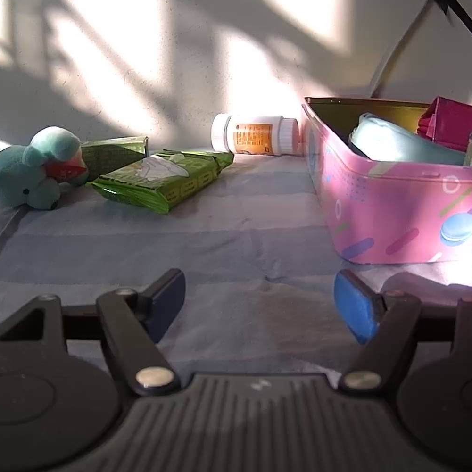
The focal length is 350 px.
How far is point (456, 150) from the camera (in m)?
0.272
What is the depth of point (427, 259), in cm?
21.8
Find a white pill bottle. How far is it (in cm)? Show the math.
Pixel: (234, 134)
Edges: (255, 154), (257, 116)
Apparent span = √((257 − 255)² + (154 − 116)²) = 38 px
Real span ≈ 4.7 cm
Depth = focal length × real span ÷ apparent span = 350 × 4.7 ÷ 38 = 43.3 cm
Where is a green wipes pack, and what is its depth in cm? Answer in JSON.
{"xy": [155, 183], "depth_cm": 28.2}
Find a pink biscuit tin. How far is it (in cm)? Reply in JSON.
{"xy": [385, 211], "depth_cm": 20.5}
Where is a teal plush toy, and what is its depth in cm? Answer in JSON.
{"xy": [21, 175], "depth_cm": 26.1}
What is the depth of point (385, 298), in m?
0.101
